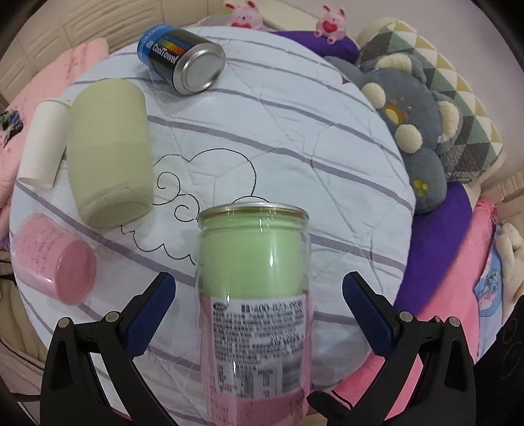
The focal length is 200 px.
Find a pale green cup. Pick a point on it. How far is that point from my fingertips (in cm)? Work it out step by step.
Where the fingertips would meet: pixel (257, 268), depth ≈ 13.1 cm
Pale green cup: pixel (253, 250), depth ≈ 8.8 cm
Ahead = object depth − fingertip depth = 8.8 − 13.1 = -4.3 cm
Right of the fingertips ≈ -0.1 cm
Down from the fingertips ≈ -1.9 cm
Straight-line distance = √(ahead² + right² + down²) = √((-4.3)² + (-0.1)² + (-1.9)²) = 4.7 cm
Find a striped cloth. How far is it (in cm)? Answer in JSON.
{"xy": [279, 130], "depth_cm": 17.9}
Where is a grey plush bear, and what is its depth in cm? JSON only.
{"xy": [413, 111], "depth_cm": 41.7}
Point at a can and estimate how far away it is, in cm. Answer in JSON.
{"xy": [190, 61], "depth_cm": 13.7}
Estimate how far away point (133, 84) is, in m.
0.118
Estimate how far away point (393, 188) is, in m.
0.178
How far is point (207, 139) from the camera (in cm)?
16.9
